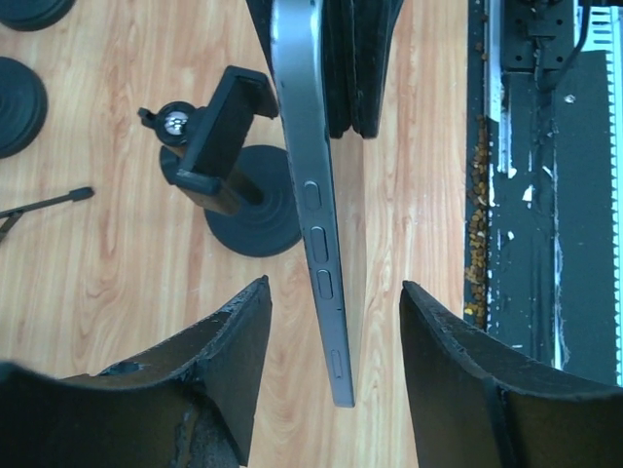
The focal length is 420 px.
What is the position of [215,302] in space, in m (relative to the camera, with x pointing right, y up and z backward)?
(-0.094, -0.068, -0.423)

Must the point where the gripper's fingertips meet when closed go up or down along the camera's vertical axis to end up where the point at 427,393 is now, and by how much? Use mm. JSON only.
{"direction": "down", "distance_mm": 19}

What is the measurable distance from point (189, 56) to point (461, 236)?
344mm

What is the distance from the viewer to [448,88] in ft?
1.387

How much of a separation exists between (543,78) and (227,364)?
17.55 inches

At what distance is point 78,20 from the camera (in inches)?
19.12

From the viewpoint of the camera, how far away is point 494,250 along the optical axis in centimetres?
39.6

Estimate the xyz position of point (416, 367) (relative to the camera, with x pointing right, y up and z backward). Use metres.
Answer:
(0.028, -0.035, -0.110)

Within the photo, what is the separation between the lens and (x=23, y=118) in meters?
0.459

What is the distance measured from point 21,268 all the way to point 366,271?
1.172ft

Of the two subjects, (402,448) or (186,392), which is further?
(402,448)

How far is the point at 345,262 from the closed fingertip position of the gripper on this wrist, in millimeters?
45

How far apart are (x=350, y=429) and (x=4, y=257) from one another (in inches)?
15.63

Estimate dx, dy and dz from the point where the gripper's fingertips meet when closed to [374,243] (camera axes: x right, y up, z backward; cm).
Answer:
(5.4, 1.0, -26.2)

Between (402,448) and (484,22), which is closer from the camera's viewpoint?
(402,448)

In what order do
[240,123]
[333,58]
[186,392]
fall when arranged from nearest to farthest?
[186,392]
[333,58]
[240,123]

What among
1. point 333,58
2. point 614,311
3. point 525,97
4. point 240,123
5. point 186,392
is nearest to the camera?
point 186,392

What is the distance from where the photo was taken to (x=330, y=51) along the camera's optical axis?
81 millimetres

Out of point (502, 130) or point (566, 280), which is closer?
point (566, 280)

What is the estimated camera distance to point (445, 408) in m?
0.083

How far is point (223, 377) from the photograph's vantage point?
3.26 inches

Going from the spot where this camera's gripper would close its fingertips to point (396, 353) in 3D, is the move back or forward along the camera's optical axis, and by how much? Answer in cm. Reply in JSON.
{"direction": "forward", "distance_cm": 24.6}

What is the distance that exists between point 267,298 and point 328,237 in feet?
0.166

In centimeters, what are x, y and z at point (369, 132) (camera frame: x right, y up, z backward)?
(1.5, 2.6, -10.5)

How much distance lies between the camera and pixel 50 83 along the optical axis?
18.86 inches

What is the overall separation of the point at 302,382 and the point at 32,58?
46.0cm

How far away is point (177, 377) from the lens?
0.067 metres
